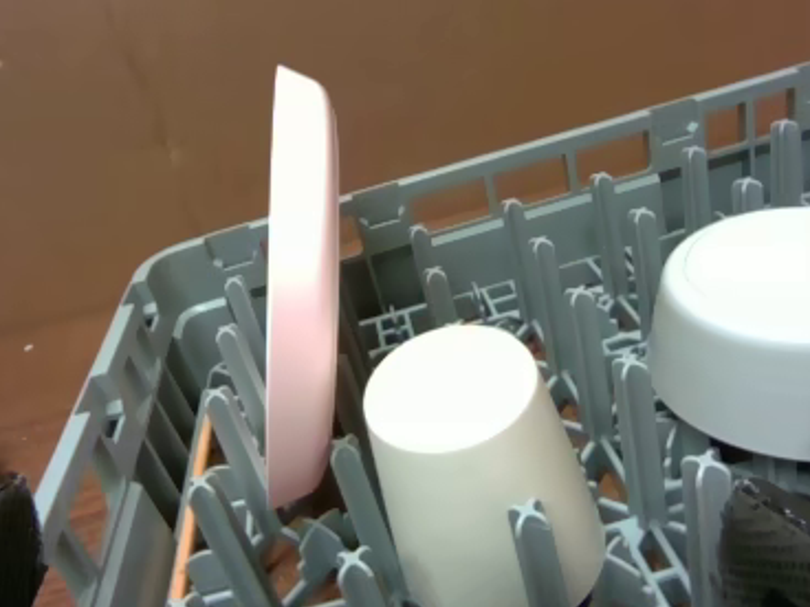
**tool tip to the plate @ (302, 256), distance please
Answer in centimetres.**
13.8 centimetres.

